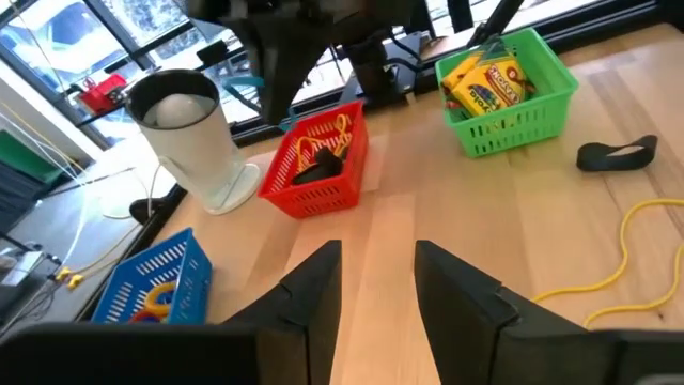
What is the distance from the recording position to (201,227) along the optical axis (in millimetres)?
515

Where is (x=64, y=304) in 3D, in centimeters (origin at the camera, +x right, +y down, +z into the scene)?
(-183.8, 70.9, 224.2)

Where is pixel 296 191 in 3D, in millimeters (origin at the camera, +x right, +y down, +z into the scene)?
(-53, -4, 377)

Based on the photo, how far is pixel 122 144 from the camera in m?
4.101

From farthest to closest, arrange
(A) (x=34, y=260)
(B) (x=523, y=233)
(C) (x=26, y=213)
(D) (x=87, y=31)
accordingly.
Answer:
(C) (x=26, y=213)
(D) (x=87, y=31)
(A) (x=34, y=260)
(B) (x=523, y=233)

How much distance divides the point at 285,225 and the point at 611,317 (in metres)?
0.325

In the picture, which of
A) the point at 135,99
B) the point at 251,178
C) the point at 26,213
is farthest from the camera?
the point at 26,213

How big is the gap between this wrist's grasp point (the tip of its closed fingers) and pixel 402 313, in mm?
188

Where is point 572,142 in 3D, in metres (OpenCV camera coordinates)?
(0.217, -0.051, 0.327)

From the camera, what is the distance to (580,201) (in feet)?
0.920

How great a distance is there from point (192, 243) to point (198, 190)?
119 mm

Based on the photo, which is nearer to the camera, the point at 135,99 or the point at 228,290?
the point at 228,290

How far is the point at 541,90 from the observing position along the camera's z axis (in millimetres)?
375

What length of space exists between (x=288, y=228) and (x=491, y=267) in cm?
23.8

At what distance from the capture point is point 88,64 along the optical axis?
356.0 cm

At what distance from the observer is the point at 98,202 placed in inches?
131.34

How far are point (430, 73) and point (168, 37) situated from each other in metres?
3.537

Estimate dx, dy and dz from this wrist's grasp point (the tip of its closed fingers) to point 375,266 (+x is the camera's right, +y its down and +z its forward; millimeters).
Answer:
(18, 47, 215)

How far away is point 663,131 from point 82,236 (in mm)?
3659

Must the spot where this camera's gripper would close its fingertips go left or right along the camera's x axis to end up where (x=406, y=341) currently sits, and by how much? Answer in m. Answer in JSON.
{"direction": "right", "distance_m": 0.036}

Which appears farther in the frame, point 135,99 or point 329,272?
point 135,99

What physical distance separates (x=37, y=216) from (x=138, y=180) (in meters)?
1.651

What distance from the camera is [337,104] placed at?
567 millimetres

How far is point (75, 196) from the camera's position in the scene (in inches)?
149.40

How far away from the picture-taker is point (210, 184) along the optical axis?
0.492 metres

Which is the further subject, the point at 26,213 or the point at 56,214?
the point at 26,213

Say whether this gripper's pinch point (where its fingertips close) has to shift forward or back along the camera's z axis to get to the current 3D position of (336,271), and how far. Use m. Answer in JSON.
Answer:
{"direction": "back", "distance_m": 0.026}
